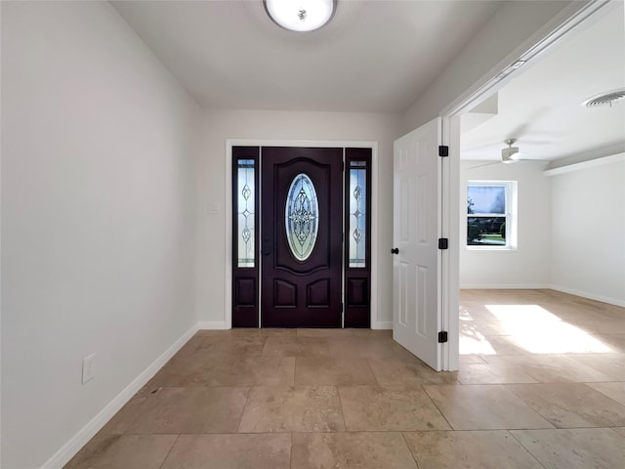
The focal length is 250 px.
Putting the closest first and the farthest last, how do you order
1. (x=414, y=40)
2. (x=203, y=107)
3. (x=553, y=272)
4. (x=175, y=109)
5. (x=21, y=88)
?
1. (x=21, y=88)
2. (x=414, y=40)
3. (x=175, y=109)
4. (x=203, y=107)
5. (x=553, y=272)

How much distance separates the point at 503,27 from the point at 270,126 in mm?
2124

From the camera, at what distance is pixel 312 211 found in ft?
9.64

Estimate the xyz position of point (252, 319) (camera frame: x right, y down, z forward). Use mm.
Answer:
(-697, 992, 2924)

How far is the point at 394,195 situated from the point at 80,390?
278 centimetres

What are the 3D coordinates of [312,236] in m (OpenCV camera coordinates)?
(-0.01, 0.03, 2.95)

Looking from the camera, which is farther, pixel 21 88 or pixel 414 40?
pixel 414 40

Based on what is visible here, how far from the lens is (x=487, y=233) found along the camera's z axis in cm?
514

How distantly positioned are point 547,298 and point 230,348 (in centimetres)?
514

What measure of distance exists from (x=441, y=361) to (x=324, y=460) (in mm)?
1307

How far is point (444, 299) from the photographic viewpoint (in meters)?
2.06

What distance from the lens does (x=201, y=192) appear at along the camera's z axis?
9.39 feet

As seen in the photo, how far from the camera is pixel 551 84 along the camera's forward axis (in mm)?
2303

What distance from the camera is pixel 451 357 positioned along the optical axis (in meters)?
2.07

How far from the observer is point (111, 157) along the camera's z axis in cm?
153

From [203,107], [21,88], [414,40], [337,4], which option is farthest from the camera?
[203,107]

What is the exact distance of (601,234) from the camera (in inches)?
168

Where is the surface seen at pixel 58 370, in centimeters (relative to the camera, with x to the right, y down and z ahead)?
(-122, 65, 121)

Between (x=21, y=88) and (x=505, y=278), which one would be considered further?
(x=505, y=278)

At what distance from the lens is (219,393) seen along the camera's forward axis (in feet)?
5.79

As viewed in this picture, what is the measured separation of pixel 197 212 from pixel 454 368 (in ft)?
9.52

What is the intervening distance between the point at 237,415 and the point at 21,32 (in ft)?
7.03
